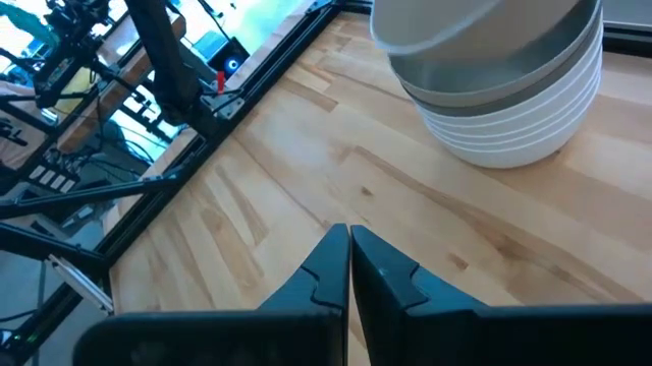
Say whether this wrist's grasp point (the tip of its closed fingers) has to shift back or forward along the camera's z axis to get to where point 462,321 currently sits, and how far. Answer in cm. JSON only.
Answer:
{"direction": "back", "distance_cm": 6.6}

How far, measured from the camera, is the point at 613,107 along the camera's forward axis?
1.060 feet

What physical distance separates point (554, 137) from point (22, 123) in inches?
74.93

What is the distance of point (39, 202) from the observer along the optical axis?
55.4cm

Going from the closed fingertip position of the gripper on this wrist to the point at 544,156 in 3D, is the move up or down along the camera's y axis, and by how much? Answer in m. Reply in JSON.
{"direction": "up", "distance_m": 0.043}

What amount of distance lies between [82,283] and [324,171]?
485 mm

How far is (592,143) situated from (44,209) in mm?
776

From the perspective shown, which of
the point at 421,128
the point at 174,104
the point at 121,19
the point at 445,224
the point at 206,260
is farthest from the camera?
the point at 121,19

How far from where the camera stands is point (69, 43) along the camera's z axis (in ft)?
4.655

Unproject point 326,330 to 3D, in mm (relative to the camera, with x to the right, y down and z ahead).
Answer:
(0, 16, 35)

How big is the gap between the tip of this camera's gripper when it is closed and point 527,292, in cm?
25.4

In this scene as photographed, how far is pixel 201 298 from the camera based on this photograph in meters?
0.495

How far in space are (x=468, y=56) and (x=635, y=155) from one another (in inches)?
7.69

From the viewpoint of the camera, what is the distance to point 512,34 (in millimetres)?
221

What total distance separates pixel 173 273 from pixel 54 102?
1373 millimetres

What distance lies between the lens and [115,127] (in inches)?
61.78

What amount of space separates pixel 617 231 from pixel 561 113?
109 millimetres

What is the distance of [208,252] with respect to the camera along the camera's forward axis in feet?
1.769

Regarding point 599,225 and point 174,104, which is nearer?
point 599,225

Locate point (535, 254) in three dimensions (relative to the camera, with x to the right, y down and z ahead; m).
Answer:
(0.189, 0.066, 0.297)

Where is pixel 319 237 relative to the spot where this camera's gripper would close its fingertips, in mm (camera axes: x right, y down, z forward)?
(-17, 54, 327)

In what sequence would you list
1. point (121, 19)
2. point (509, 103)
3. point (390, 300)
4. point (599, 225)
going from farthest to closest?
1. point (121, 19)
2. point (599, 225)
3. point (509, 103)
4. point (390, 300)

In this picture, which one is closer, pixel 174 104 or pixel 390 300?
pixel 390 300

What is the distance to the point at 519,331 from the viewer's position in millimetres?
36

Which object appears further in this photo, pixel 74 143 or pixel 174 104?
pixel 74 143

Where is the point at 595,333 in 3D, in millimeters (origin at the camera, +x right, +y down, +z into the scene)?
(30, 17, 37)

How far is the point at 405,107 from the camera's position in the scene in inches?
18.42
